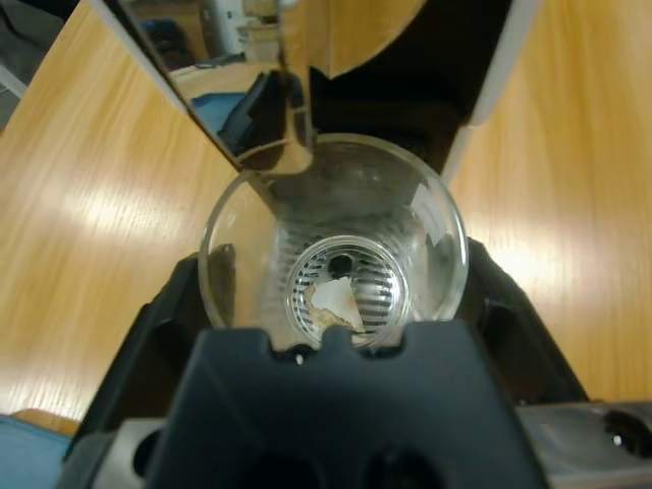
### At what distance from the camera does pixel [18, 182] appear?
26.3 centimetres

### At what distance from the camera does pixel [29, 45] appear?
160.1 centimetres

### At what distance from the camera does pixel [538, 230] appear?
19.0 centimetres

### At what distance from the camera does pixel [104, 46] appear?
30.3 centimetres

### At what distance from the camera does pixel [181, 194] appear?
23.5 centimetres

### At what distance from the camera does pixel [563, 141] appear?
20.5 centimetres

